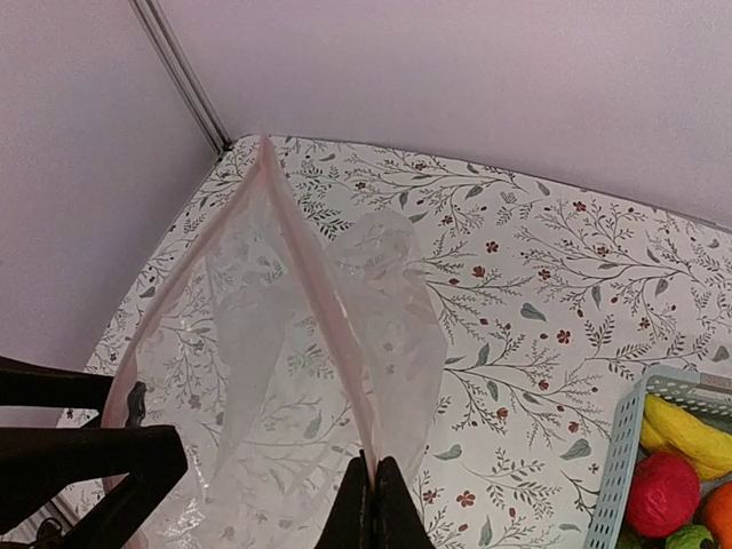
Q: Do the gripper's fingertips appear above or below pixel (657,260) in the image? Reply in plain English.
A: The gripper's fingertips appear below pixel (657,260) in the image.
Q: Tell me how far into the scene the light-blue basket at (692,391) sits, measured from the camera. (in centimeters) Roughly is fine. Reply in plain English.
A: It's about 27 cm away.
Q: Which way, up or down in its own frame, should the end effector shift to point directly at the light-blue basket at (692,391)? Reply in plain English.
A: Go down.
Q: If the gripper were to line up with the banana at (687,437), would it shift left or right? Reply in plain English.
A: Right, I think.
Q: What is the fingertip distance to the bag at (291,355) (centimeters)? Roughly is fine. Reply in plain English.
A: Roughly 36 cm.
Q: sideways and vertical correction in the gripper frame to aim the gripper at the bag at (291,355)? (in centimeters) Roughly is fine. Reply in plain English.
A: Move the gripper 9 cm left and 19 cm down.
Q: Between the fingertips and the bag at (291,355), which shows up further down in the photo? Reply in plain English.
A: In the photo, the fingertips appear further down.
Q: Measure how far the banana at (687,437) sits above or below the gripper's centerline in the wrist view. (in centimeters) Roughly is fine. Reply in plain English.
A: Approximately 15 cm down.
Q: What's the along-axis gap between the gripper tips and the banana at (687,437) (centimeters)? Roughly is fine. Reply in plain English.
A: That'd be 10 cm.
